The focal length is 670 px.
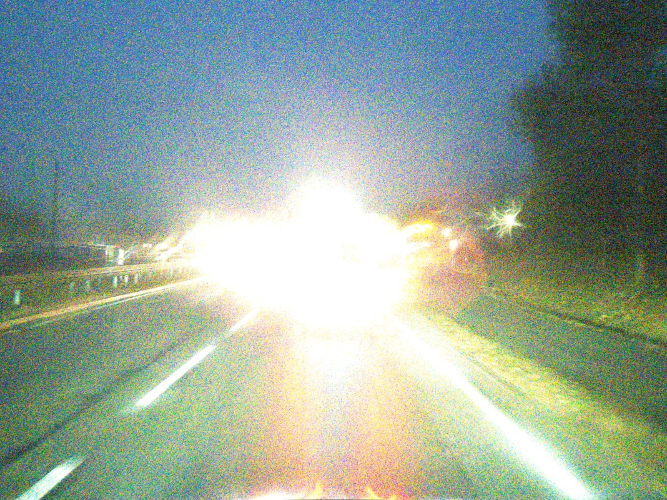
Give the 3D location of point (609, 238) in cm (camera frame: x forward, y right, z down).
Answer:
(2148, 882, -36)

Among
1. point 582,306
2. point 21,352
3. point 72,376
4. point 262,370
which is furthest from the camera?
point 582,306

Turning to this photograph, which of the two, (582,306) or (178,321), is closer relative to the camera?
(178,321)

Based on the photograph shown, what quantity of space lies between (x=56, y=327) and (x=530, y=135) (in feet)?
76.1

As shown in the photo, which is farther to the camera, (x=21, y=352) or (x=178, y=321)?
(x=178, y=321)

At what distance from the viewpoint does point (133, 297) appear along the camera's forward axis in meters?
20.0

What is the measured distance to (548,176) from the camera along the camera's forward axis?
28874 millimetres

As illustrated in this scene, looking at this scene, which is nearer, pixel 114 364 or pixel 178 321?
pixel 114 364

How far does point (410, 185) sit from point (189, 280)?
51.9m

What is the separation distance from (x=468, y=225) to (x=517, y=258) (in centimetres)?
2626

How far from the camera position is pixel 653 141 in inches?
676

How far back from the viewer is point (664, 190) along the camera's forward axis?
1691 centimetres

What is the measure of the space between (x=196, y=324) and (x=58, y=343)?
11.3 feet

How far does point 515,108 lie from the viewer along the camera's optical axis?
99.0 feet

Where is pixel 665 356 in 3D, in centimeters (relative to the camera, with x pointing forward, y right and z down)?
(929, 459, 141)

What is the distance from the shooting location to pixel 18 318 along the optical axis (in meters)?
12.8

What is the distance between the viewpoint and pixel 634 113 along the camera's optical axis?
1669 centimetres

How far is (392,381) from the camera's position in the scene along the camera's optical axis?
7.82 metres

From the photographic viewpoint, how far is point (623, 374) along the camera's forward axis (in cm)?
778

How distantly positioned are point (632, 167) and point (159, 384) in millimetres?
14288

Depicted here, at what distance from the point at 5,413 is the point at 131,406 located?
43.7 inches

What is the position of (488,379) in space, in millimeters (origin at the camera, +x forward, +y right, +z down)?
(8104, 1865, 1490)

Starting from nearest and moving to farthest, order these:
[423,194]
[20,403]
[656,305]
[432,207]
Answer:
1. [20,403]
2. [656,305]
3. [432,207]
4. [423,194]
